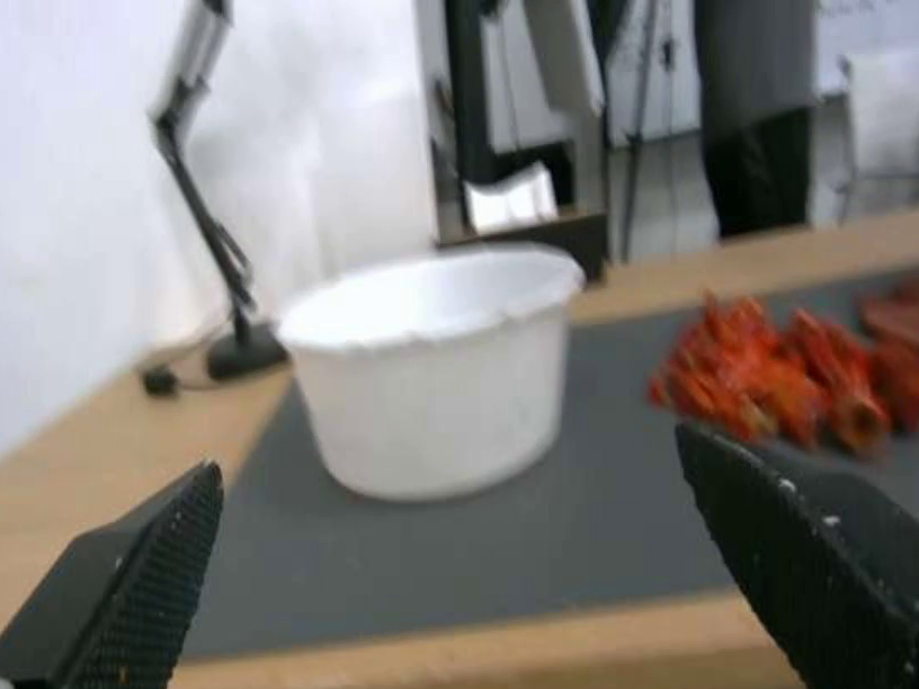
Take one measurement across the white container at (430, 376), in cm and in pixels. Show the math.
Real size ≈ 18.0 cm
Edges: (306, 404), (564, 348)
Size in the image = √((564 − 306)² + (404 − 348)²) = 264 px
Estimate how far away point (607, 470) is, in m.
0.348
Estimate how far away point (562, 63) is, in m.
1.468
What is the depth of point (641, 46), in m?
2.392
